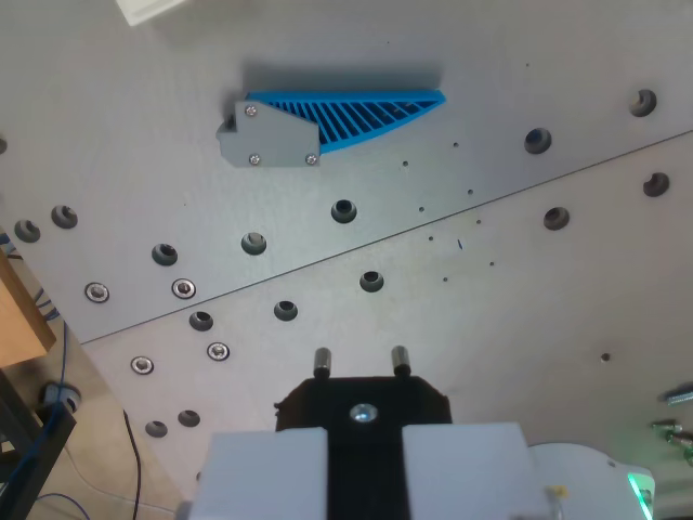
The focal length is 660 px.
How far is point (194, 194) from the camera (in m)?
0.464
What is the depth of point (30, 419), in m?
1.482
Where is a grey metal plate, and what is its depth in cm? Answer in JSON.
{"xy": [510, 324], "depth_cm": 51.9}
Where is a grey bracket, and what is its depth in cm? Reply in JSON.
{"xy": [269, 135], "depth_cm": 40.4}
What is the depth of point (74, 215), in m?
0.469
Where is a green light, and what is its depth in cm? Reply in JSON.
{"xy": [639, 488], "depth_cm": 59.1}
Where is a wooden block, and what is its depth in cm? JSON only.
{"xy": [20, 319], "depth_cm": 50.6}
